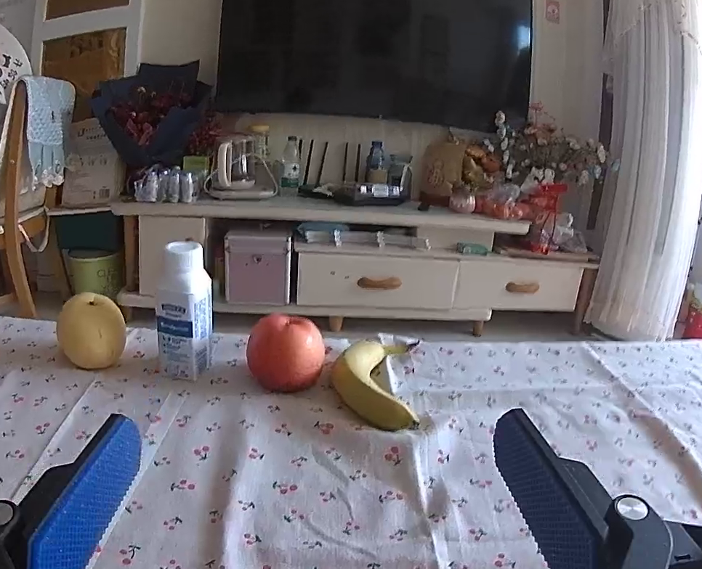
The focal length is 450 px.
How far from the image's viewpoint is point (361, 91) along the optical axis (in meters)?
1.56

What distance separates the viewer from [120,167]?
4.748 ft

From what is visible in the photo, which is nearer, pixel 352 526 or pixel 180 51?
pixel 352 526

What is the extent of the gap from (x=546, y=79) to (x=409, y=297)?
110.5cm

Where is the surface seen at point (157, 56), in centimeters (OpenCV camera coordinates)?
(-73.7, -89.7, 146.2)

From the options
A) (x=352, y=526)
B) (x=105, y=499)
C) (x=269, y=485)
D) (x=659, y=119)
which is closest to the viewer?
(x=105, y=499)

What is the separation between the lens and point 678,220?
136.3 cm

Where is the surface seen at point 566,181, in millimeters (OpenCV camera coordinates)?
(861, -411, 1606)

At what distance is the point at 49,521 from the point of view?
0.06 meters

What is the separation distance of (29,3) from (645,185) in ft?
8.71

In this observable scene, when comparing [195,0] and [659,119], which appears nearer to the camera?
[659,119]

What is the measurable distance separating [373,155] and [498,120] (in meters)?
0.52

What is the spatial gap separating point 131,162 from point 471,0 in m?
1.43

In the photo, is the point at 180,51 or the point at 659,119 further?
the point at 180,51

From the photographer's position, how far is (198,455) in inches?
12.78

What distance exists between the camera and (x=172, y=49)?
1.46 m

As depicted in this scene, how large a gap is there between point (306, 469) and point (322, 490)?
26mm

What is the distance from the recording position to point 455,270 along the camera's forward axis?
1.52m

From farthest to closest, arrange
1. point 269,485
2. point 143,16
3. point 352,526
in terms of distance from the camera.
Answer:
point 143,16 > point 269,485 > point 352,526

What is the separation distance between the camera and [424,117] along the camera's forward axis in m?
1.61

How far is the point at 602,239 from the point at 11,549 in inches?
75.56

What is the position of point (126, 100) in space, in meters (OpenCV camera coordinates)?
(-0.787, -0.664, 1.355)

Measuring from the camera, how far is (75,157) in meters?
1.42
